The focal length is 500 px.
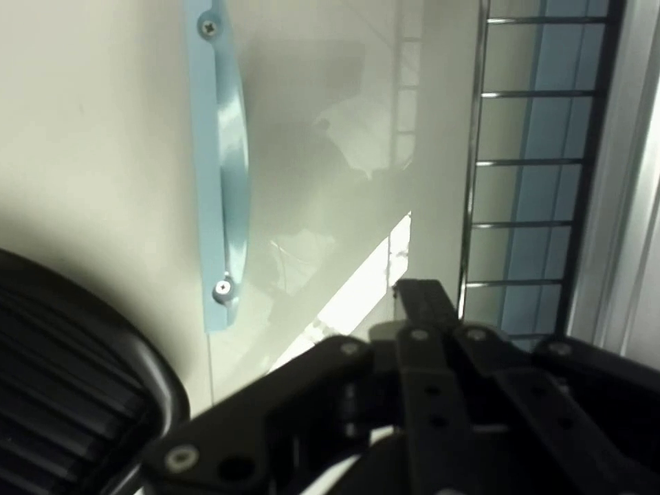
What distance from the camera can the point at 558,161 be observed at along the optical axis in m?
0.26

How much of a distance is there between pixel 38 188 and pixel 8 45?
6.0cm

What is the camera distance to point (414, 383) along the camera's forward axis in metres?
0.10

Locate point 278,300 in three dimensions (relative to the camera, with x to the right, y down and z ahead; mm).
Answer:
(-27, 27, 262)

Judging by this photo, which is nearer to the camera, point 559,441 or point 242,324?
point 559,441

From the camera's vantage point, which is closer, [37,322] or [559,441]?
[559,441]

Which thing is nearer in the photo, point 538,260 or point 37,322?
point 37,322

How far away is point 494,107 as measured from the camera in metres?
0.24

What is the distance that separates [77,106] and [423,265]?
181 millimetres

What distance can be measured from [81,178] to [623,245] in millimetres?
233

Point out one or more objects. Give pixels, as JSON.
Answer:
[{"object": "wire rack", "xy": [531, 162]}]

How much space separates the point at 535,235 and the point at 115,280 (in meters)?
0.22

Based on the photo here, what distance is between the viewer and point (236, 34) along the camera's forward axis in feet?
0.71

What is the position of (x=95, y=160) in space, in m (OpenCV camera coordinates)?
(-0.106, -0.039, 0.227)

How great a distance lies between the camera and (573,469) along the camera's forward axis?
7.6 cm

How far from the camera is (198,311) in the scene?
0.26 meters

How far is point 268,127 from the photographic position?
0.23 m

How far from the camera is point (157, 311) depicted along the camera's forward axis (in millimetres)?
255
